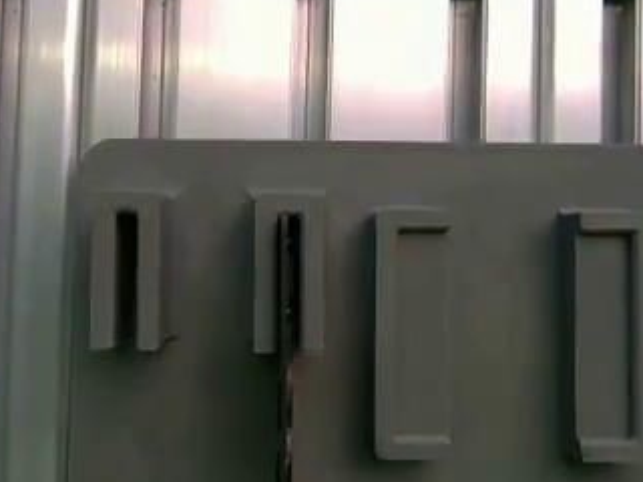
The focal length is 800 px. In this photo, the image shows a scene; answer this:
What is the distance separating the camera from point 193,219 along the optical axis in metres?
0.196

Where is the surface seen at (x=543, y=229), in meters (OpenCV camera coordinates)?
(0.054, -0.003, 0.204)

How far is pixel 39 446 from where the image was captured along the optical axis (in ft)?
0.650

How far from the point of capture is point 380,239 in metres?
0.189

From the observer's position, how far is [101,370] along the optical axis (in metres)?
0.195

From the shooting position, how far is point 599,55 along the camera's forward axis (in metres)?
0.212

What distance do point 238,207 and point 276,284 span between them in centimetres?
3.0

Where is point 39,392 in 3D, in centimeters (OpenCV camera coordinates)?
(-7.2, 3.9, 19.8)

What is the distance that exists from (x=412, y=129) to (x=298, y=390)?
7.2cm

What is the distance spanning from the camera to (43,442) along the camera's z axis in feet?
0.650

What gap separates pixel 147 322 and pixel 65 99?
66mm

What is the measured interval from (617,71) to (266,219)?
0.347ft

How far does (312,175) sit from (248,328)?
41 millimetres

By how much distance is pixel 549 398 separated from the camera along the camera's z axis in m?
0.205

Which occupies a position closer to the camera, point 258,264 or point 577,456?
point 258,264

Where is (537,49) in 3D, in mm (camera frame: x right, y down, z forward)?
(55, -50, 211)

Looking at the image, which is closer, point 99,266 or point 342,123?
point 99,266

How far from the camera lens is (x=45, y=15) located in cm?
19.7

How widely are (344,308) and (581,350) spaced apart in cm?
5.6

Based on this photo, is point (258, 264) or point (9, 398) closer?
point (258, 264)

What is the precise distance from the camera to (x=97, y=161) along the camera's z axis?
7.65 inches
